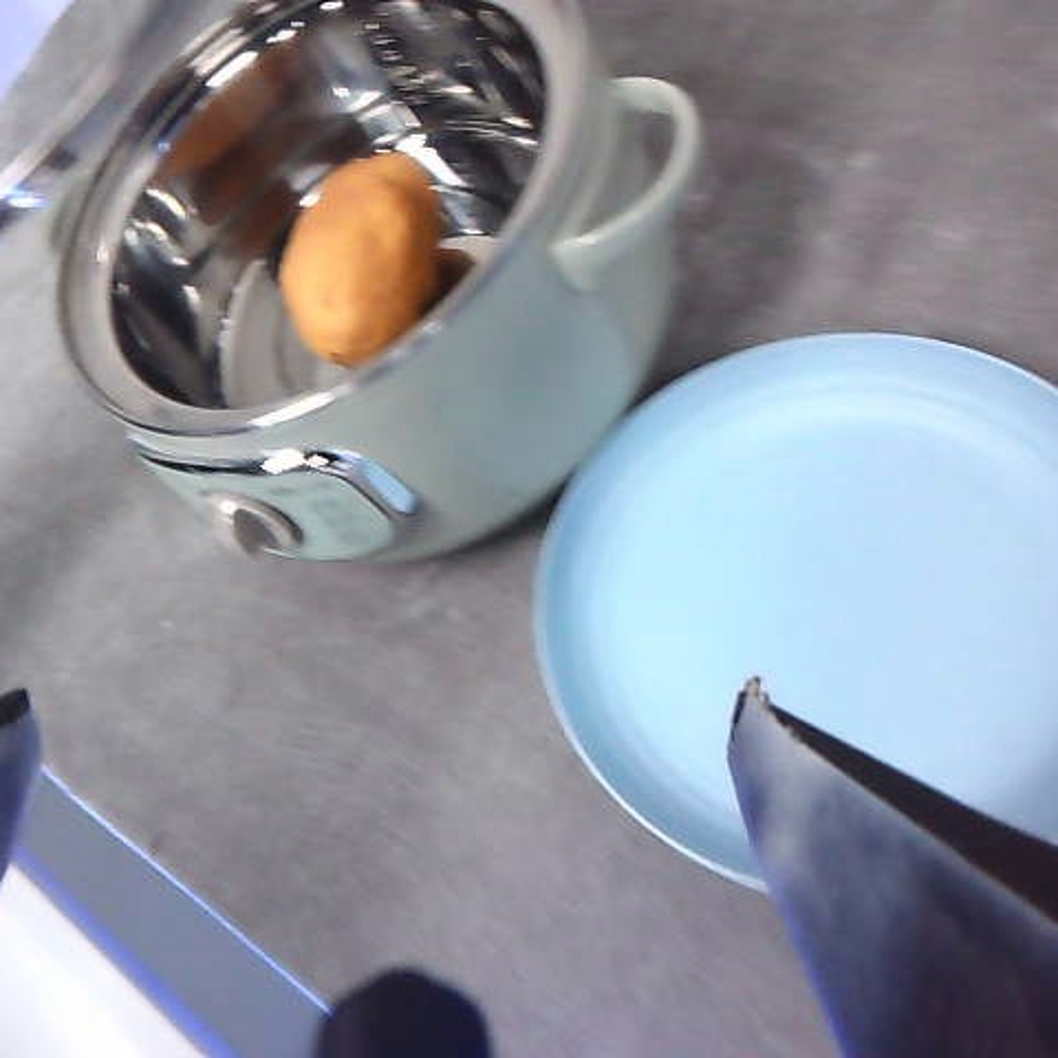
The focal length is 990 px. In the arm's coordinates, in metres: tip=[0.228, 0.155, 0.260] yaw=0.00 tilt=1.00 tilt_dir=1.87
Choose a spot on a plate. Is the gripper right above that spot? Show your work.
Plate: at (834, 583)
Where the gripper would land: (705, 977)
Gap right in the picture ≈ 0.068 m
Gap up in the picture ≈ 0.124 m
Picture right, in the arm's axes = (cos(yaw), sin(yaw)) = (cos(0.00), sin(0.00)) = (1.000, 0.000)
Picture up, in the arm's axes = (-sin(yaw), cos(yaw)) = (0.000, 1.000)
Move = gap right × picture right + gap up × picture up = 0.068 × (1.000, 0.000) + 0.124 × (0.000, 1.000) = (0.068, 0.124) m
Goal = tip + move = (0.228, 0.155) + (0.068, 0.124) = (0.296, 0.279) m
Length of the move = √(0.068² + 0.124²) = 0.141 m
Lined up (within 0.02 m)? 0.141 ≥ 0.02, so no
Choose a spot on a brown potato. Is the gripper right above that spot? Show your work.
Brown potato: at (360, 252)
Where the gripper would land: (705, 977)
Gap right in the picture ≈ -0.074 m
Gap up in the picture ≈ 0.259 m
Picture right, in the arm's axes = (cos(yaw), sin(yaw)) = (cos(0.00), sin(0.00)) = (1.000, 0.000)
Picture up, in the arm's axes = (-sin(yaw), cos(yaw)) = (0.000, 1.000)
Move = gap right × picture right + gap up × picture up = -0.074 × (1.000, 0.000) + 0.259 × (0.000, 1.000) = (-0.074, 0.259) m
Goal = tip + move = (0.228, 0.155) + (-0.074, 0.259) = (0.154, 0.414) m
Length of the move = √((-0.074)² + 0.259²) = 0.269 m
Lined up (within 0.02 m)? 0.269 ≥ 0.02, so no
